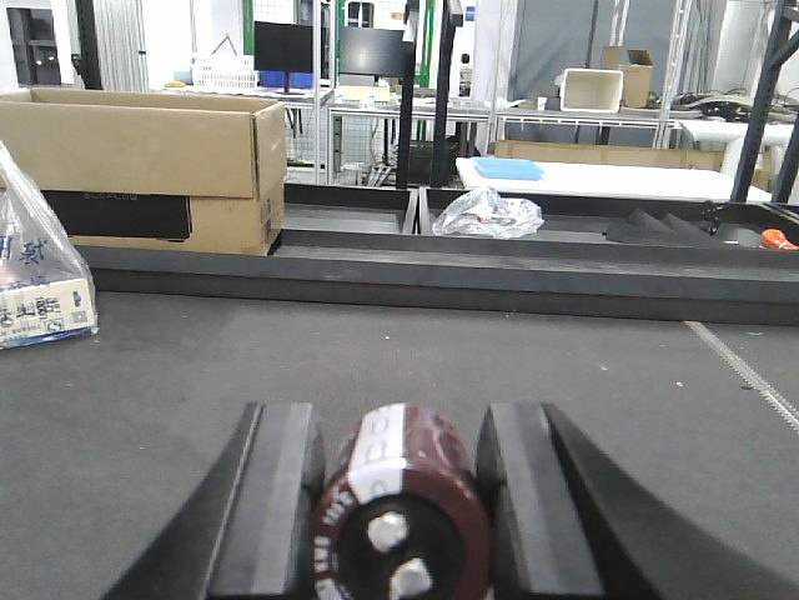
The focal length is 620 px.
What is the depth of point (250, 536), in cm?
8.0
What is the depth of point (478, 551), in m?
0.09
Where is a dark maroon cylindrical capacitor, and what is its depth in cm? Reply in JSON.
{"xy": [401, 521], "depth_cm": 9.1}
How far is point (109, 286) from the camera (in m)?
0.99
